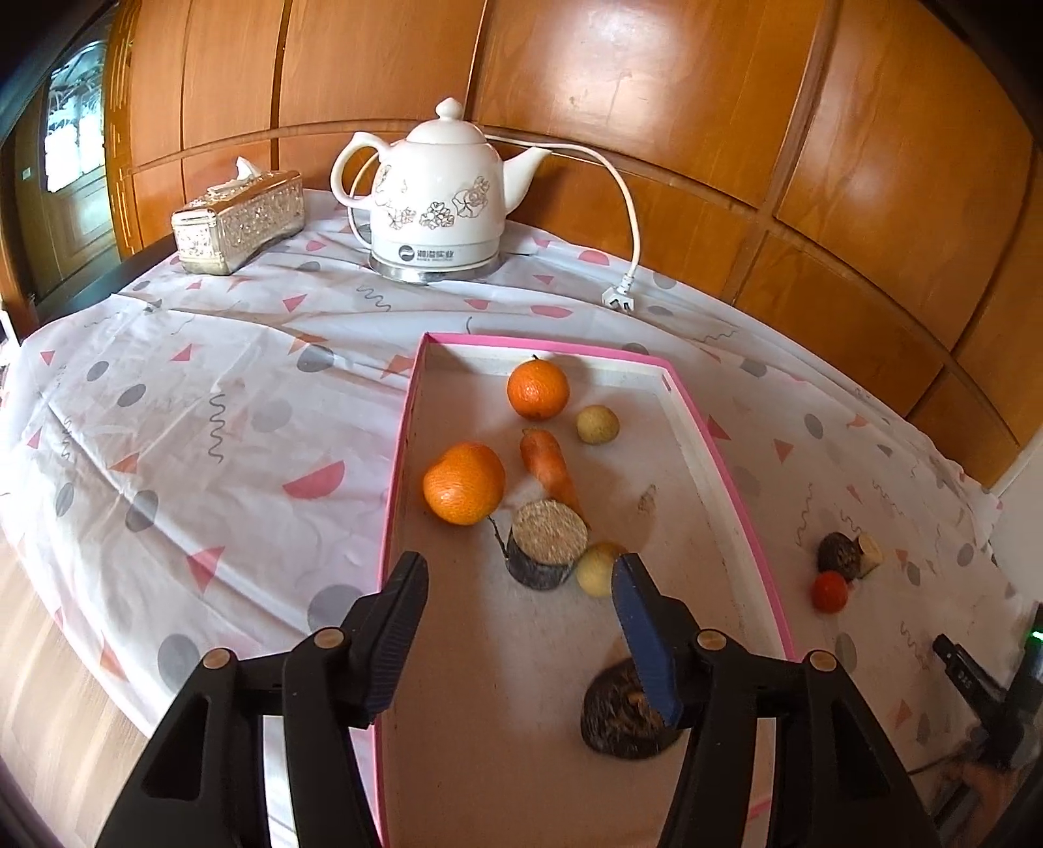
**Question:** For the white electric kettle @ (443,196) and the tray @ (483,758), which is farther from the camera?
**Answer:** the white electric kettle

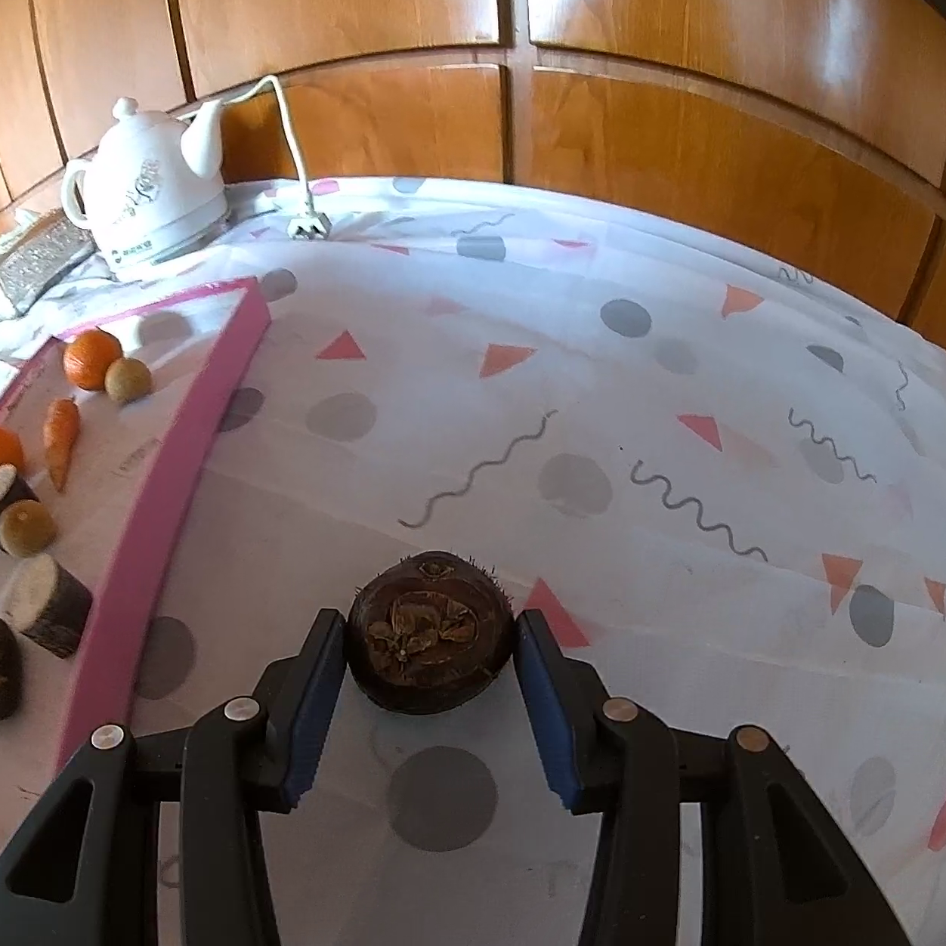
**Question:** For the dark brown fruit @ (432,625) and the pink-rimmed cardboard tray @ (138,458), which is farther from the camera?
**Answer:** the pink-rimmed cardboard tray

